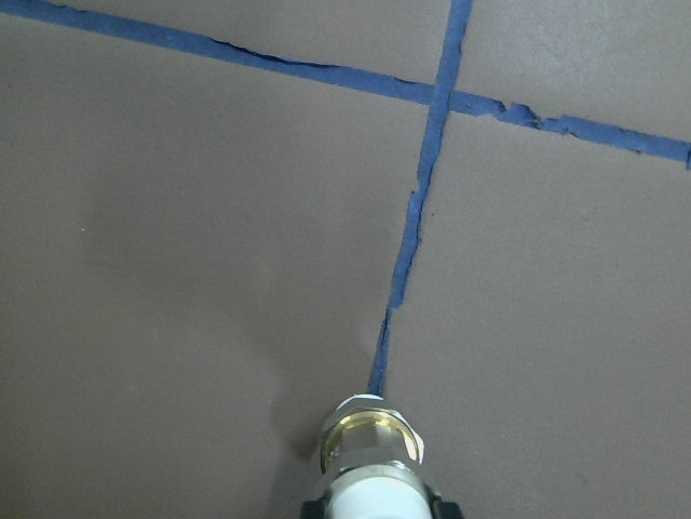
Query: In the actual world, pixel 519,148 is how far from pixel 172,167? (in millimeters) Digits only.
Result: 168
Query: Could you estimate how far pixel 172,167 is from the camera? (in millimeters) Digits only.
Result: 243
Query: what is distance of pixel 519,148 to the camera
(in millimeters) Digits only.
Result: 243
